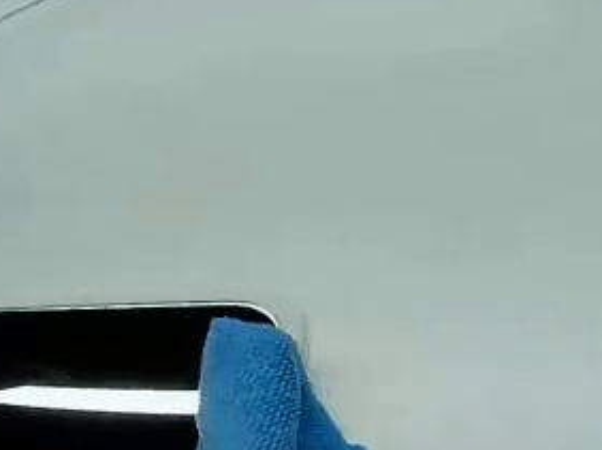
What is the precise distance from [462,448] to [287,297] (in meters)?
0.08

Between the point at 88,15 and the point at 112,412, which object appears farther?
the point at 88,15

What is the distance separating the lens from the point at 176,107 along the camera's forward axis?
0.22 m

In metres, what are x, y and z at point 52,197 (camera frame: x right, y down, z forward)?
(-0.122, -0.019, 0.200)

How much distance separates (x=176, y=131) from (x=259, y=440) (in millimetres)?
156

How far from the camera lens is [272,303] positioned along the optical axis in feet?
0.50

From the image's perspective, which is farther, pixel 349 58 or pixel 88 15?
pixel 88 15

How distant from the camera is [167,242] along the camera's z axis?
0.17 metres

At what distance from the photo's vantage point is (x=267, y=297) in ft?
0.50

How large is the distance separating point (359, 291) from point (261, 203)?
0.05m

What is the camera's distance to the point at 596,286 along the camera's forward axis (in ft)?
0.46

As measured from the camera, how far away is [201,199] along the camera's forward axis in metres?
0.18

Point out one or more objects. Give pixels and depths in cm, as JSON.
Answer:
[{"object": "blue cleaning cloth", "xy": [263, 438], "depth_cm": 9.1}]

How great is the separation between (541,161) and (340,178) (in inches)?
3.43

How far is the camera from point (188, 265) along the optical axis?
16.5cm

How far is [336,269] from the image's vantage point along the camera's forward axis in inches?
6.14

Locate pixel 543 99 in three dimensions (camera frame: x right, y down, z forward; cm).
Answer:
(11.7, -6.6, 19.0)
